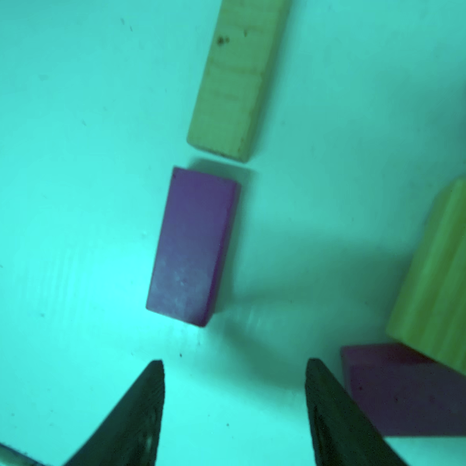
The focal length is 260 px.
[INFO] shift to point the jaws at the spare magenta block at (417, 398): right 2.8 inches / down 0.4 inches
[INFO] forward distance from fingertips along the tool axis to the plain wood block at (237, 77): 2.4 inches
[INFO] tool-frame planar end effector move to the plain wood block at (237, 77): right 0.1 inches / up 3.6 inches
